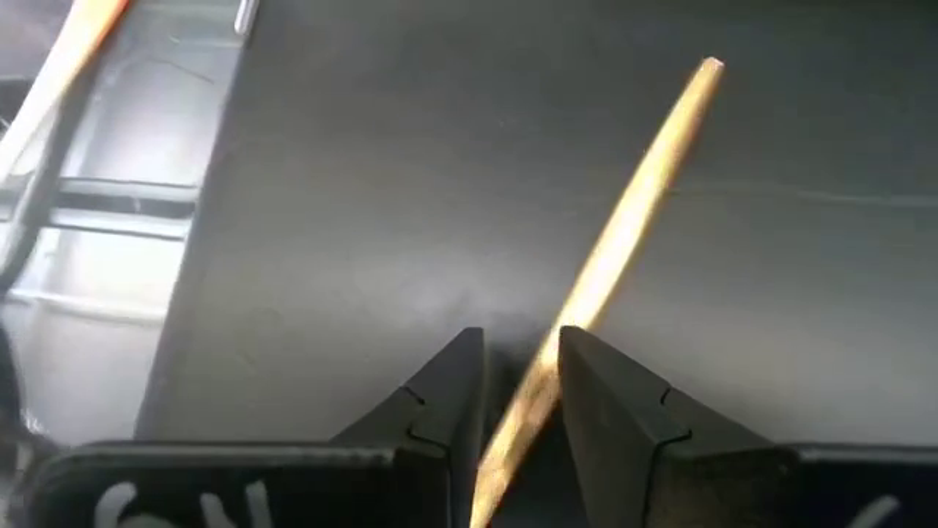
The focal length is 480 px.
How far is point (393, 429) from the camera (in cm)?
6.2
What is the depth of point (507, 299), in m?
0.140
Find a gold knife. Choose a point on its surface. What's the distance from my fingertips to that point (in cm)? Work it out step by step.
Where the fingertips would meet: at (520, 347), depth ≈ 10.9 cm
Gold knife: at (623, 220), depth ≈ 13.9 cm
Ahead = object depth - fingertip depth = 13.9 - 10.9 = 3.0 cm
Right of the fingertips ≈ 3.3 cm
Down from the fingertips ≈ -3.2 cm
Total distance = sqrt(ahead^2 + right^2 + down^2) = sqrt(3.0^2 + 3.3^2 + (-3.2)^2) = 5.5 cm
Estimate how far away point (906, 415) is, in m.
0.120
